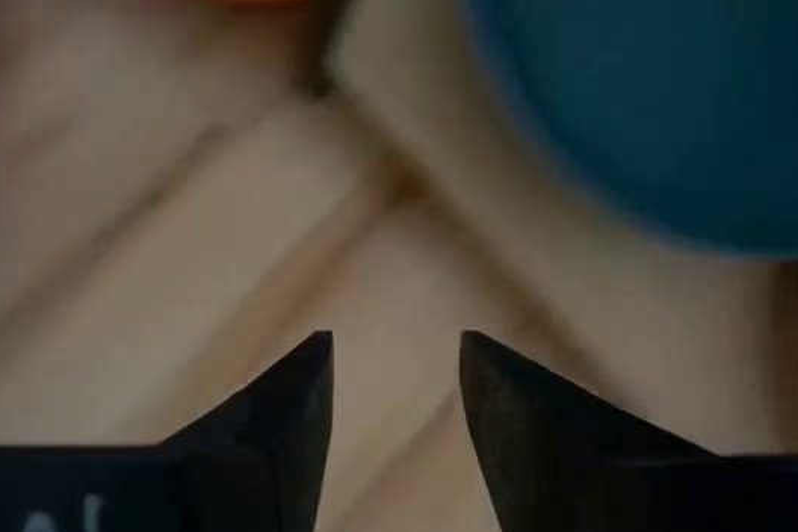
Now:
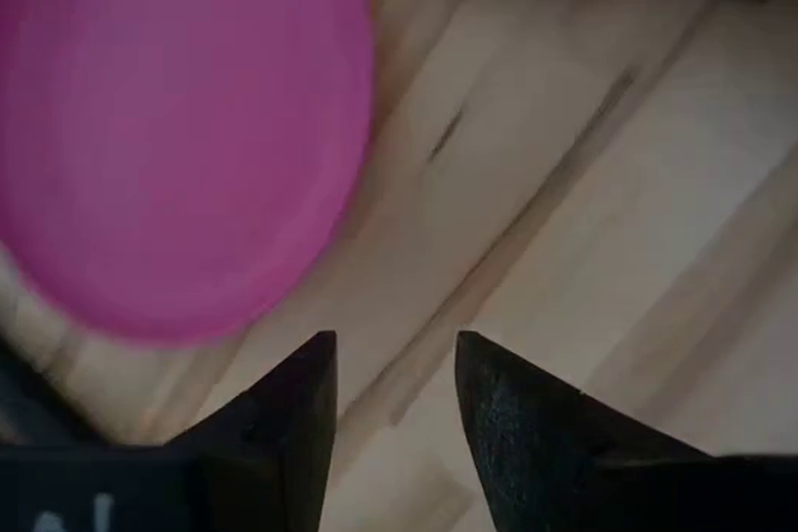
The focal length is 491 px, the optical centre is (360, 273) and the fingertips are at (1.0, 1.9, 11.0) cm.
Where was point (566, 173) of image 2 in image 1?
[155, 199]
